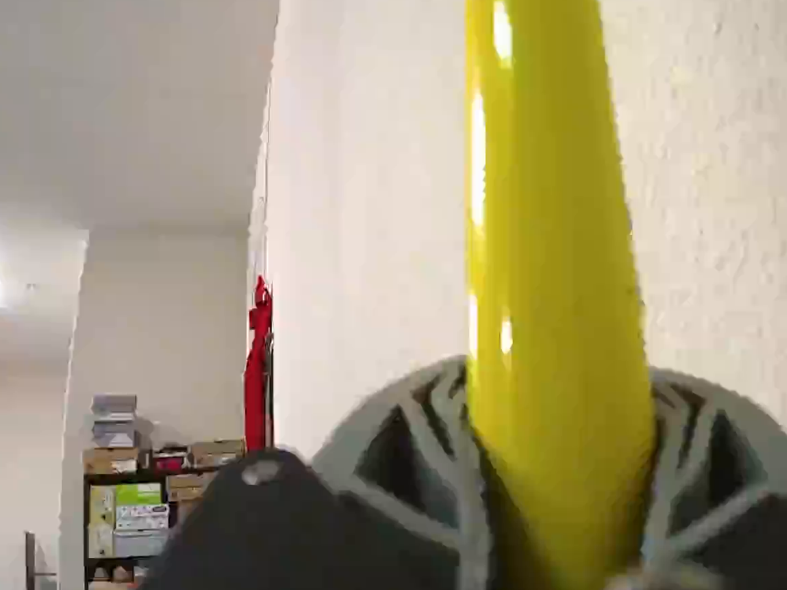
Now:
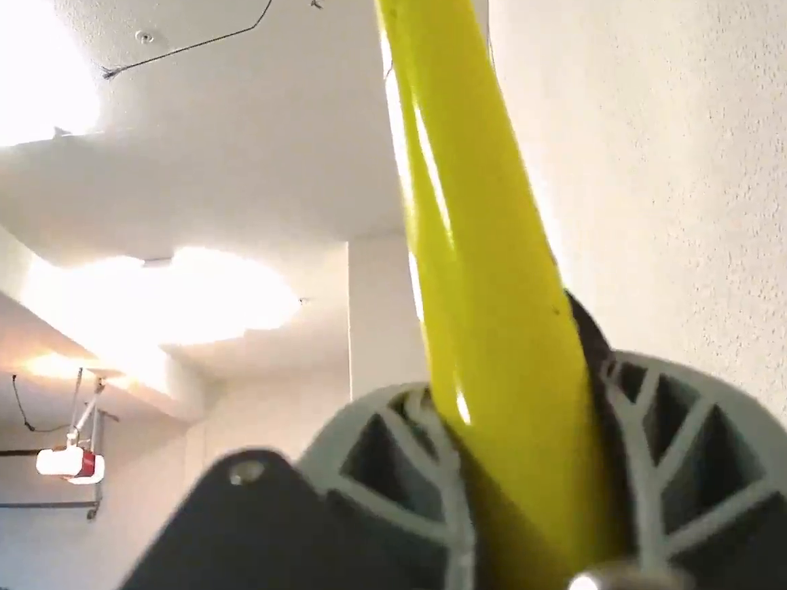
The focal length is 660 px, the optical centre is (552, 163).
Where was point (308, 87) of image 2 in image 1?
[76, 67]
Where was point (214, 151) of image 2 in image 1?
out of view
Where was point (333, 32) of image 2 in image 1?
[114, 18]
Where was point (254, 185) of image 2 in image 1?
[0, 155]
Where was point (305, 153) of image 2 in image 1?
[60, 132]
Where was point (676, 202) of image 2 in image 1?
[341, 257]
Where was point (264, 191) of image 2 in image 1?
[9, 163]
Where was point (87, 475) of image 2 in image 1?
out of view
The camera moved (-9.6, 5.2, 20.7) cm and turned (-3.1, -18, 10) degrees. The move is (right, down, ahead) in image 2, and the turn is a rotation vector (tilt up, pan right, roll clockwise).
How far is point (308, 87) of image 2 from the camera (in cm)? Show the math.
Same point in image 1: (76, 67)
Lens distortion: too large to triangulate
Depth ~ 283.9 cm
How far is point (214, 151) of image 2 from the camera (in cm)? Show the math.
Same point in image 1: out of view, so can't triangulate
Depth ~ 308.9 cm
